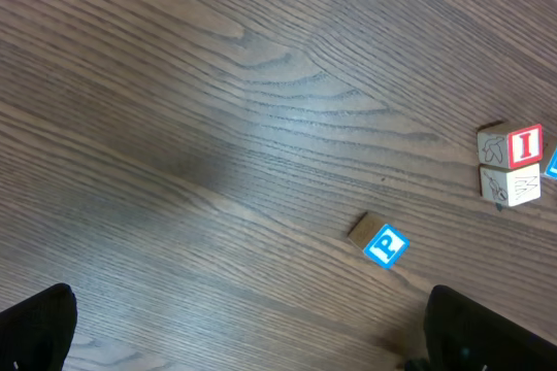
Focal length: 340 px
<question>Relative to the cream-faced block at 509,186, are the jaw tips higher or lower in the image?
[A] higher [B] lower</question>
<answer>B</answer>
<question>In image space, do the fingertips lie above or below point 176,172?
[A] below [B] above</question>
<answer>A</answer>
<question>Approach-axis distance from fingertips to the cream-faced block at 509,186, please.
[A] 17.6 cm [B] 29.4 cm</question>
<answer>A</answer>
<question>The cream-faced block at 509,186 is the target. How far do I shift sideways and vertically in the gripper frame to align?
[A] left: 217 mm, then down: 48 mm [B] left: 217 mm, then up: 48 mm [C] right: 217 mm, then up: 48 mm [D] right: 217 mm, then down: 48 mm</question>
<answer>D</answer>
